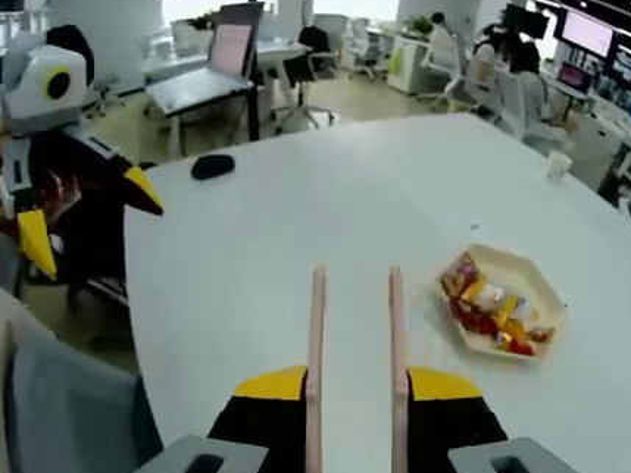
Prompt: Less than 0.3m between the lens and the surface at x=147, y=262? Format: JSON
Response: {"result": false}

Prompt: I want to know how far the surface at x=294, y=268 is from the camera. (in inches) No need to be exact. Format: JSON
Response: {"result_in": 18}

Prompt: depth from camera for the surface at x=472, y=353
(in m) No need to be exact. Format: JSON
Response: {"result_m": 0.35}

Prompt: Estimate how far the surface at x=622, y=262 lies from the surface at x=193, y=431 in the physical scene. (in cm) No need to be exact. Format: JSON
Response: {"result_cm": 88}

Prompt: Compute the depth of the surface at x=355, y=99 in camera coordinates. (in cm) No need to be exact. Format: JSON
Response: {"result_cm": 327}

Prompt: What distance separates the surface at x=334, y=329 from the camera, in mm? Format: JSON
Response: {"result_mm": 383}

